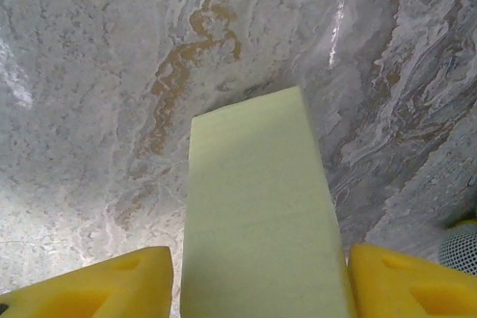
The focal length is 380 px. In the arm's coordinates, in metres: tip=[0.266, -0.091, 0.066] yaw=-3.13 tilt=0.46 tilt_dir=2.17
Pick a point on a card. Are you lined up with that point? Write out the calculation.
Card: at (257, 220)
Spot straight below the gripper: (229, 166)
Offset right in the image ≈ 0.002 m
Offset up in the image ≈ 0.006 m, ignoring height (the point only appears below the landing spot because of the viewpoint)
Image right, in the arm's axes = (cos(yaw), sin(yaw)) = (cos(-3.13), sin(-3.13)) = (-1.000, -0.012)
Image up, in the arm's axes = (-sin(yaw), cos(yaw)) = (0.012, -1.000)
Move = offset right · image right + offset up · image up = 0.002 · (-1.000, -0.012) + 0.006 · (0.012, -1.000) = (-0.002, -0.006) m
Target = tip + move = (0.266, -0.091) + (-0.002, -0.006) = (0.264, -0.097) m
Length of the move = √((-0.002)² + (-0.006)²) = 0.006 m
Lined up (within 0.02 m)? 0.006 < 0.02, so yes
